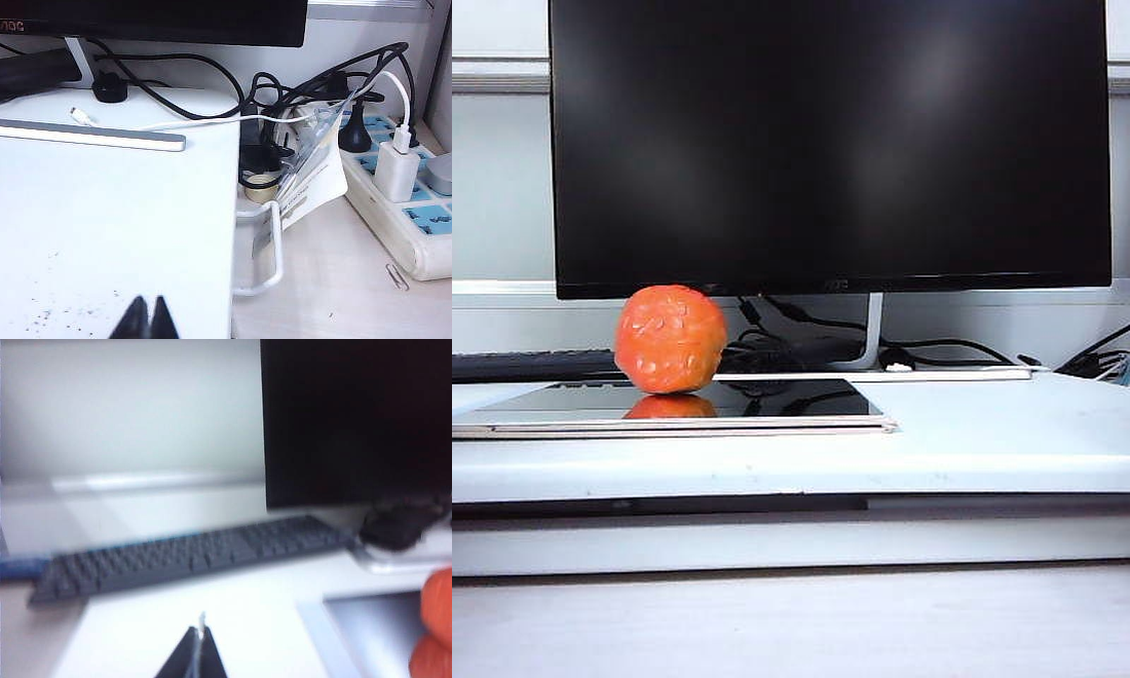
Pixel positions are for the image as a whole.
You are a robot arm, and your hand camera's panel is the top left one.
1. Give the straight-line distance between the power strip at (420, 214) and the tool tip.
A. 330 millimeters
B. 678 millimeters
A
